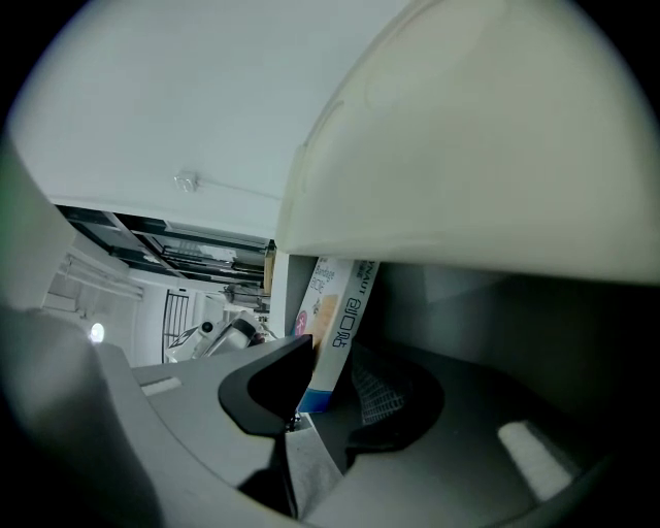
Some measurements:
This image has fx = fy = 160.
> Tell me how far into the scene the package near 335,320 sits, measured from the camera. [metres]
0.10 metres
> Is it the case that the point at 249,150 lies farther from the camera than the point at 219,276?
no
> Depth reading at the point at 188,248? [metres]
1.73 metres
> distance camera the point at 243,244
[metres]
1.69 metres
